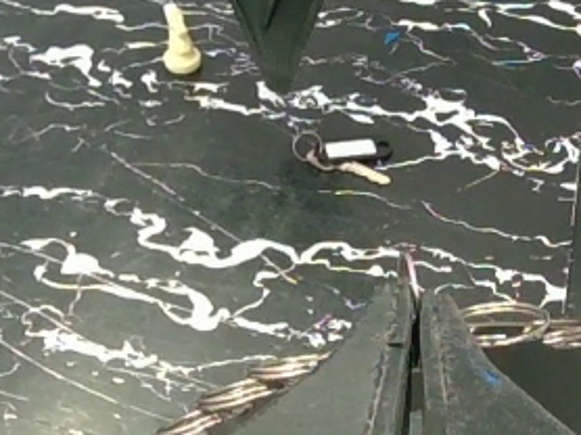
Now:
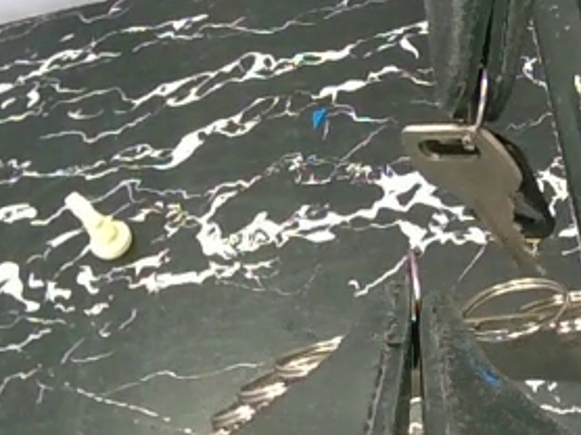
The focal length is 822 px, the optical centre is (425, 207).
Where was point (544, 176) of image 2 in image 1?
[563, 142]
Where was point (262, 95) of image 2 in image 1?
[348, 6]
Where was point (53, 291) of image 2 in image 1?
[116, 79]
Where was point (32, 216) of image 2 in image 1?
[118, 21]
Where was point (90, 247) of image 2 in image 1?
[163, 58]
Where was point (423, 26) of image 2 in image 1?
[501, 7]
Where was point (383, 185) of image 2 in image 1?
[428, 101]
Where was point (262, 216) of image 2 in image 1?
[317, 88]
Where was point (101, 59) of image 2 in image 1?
out of view
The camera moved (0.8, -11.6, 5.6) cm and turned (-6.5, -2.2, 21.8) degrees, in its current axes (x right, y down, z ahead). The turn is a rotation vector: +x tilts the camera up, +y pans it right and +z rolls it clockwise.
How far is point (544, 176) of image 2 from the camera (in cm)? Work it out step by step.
Same point in image 1: (563, 142)
Lens distortion: small
Without the rotation = (563, 142) rotated by (6.5, 2.2, -21.8) degrees = (545, -6)
Parallax in y = -6 - 176 = -182 px
Pixels from centre = -6 - 207 = -213 px
Depth = (focal length * move down - pixels from centre * move ahead) / parallax = (822 * (-11.6) - (-213) * 5.6) / (-182) = (-9535.2 - (-1192.8)) / (-182) = -8342.4 / (-182) = 45.8 cm
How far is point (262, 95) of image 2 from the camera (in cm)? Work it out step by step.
Same point in image 1: (348, 6)
Lens distortion: small
Without the rotation = (348, 6) rotated by (6.5, 2.2, -21.8) degrees = (288, -54)
Parallax in y = -54 - 95 = -149 px
Pixels from centre = -54 - 207 = -261 px
Depth = (focal length * move down - pixels from centre * move ahead) / parallax = (822 * (-11.6) - (-261) * 5.6) / (-149) = (-9535.2 - (-1461.6)) / (-149) = -8073.6 / (-149) = 54.2 cm
